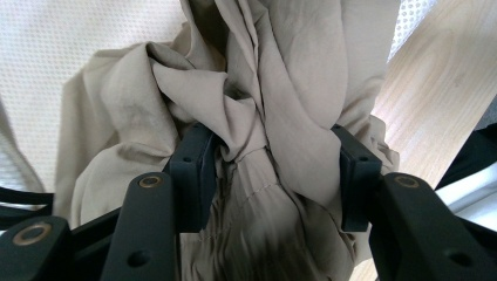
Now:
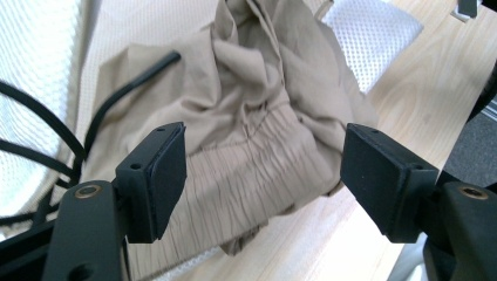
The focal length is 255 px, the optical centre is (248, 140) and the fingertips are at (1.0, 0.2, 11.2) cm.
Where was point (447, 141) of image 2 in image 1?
[478, 106]
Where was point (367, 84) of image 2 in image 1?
[398, 42]
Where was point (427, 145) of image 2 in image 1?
[453, 114]
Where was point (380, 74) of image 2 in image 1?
[416, 24]
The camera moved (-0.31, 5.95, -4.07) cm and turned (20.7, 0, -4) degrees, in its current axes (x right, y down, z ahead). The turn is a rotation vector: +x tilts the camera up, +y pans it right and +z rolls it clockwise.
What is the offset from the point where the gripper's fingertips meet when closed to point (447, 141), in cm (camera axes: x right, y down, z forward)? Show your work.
In image 1: (478, 106)
Lens distortion: small
Without the rotation = (478, 106) rotated by (-20.7, 0, 4) degrees = (483, 216)
Disparity in y = 216 - 141 = 75 px
Pixels from centre = 216 - 140 = 76 px
Depth = (focal length * move down - pixels from centre * move ahead) / disparity = (255 * 5.95 - 76 * (-4.07)) / 75 = (1517.25 - (-309.32)) / 75 = 1826.57 / 75 = 24.4 cm
Right of the camera ≈ 19.2 cm
Down from the camera ≈ 0.0 cm
Offset = (right, down, depth) - fingertips = (19.2, 0.0, 24.4) - (1.0, 0.2, 11.2) = (18.2, -0.2, 13.2) cm
Between the fingers? no
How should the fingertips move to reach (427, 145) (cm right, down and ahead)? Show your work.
In image 1: (453, 114)
Lens distortion: small
Without the rotation = (453, 114) rotated by (-20.7, 0, 4) degrees = (459, 223)
Disparity in y = 223 - 145 = 78 px
Pixels from centre = 223 - 140 = 83 px
Depth = (focal length * move down - pixels from centre * move ahead) / disparity = (255 * 5.95 - 83 * (-4.07)) / 78 = (1517.25 - (-337.81)) / 78 = 1855.06 / 78 = 23.8 cm
Right of the camera = (x - centre x) * depth / focal length = (427 - 248) * 23.8 / 255 = 16.7 cm
Down from the camera = (y - centre y) * depth / focal length = (145 - 140) * 23.8 / 255 = 0.5 cm
Offset = (right, down, depth) - fingertips = (16.7, 0.5, 23.8) - (1.0, 0.2, 11.2) = (15.7, 0.3, 12.6) cm
Between the fingers? no
